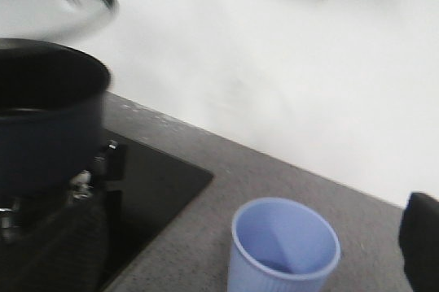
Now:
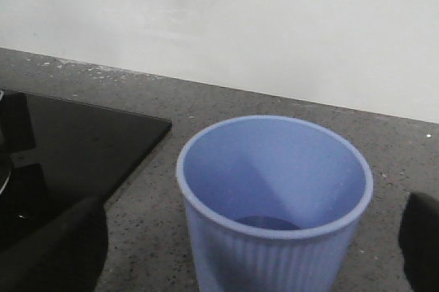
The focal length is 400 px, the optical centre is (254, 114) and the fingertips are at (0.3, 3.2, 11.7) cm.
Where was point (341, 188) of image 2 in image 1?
[322, 252]
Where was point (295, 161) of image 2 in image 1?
[298, 231]
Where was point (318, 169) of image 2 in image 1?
[311, 238]
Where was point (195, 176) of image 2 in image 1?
[241, 232]
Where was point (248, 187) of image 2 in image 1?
[268, 242]
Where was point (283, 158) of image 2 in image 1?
[292, 228]
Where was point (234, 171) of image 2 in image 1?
[261, 231]
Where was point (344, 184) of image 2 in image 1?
[324, 250]
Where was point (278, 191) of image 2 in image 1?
[284, 247]
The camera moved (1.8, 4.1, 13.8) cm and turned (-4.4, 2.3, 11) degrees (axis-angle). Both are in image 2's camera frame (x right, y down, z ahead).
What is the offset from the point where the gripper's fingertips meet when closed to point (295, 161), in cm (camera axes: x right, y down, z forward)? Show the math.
In image 1: (298, 231)
Lens distortion: small
Corrected for the turn = (298, 231) rotated by (4.4, -2.3, -11) degrees = (299, 189)
Parallax in y = 189 - 161 = 28 px
Pixels from centre = 189 - 114 = 75 px
Depth = (focal length · move down - pixels from centre · move ahead) / parallax = (400 · 4.1 - 75 · 13.8) / 28 = (1640 - 1035) / 28 = 605 / 28 = 21.6 cm
Right of the camera = (x - centre x) · depth / focal length = (295 - 254) · 21.6 / 400 = 2.2 cm
Down from the camera = (y - centre y) · depth / focal length = (161 - 114) · 21.6 / 400 = 2.5 cm
From the fingertips = (right, down, depth) - fingertips = (2.2, 2.5, 21.6) - (0.3, 3.2, 11.7) = (1.9, -0.7, 9.9) cm
Is that point where the fingertips would close? no
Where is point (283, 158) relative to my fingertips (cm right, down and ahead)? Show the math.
In image 1: (292, 228)
Lens distortion: small
Corrected for the turn = (292, 228) rotated by (4.4, -2.3, -11) degrees = (293, 188)
Parallax in y = 188 - 158 = 30 px
Pixels from centre = 188 - 114 = 74 px
Depth = (focal length · move down - pixels from centre · move ahead) / parallax = (400 · 4.1 - 74 · 13.8) / 30 = (1640 - 1021.2) / 30 = 618.8 / 30 = 20.6 cm
Right of the camera = (x - centre x) · depth / focal length = (283 - 254) · 20.6 / 400 = 1.5 cm
Down from the camera = (y - centre y) · depth / focal length = (158 - 114) · 20.6 / 400 = 2.3 cm
From the fingertips = (right, down, depth) - fingertips = (1.5, 2.3, 20.6) - (0.3, 3.2, 11.7) = (1.2, -0.9, 8.9) cm
Is that point where the fingertips would close? no
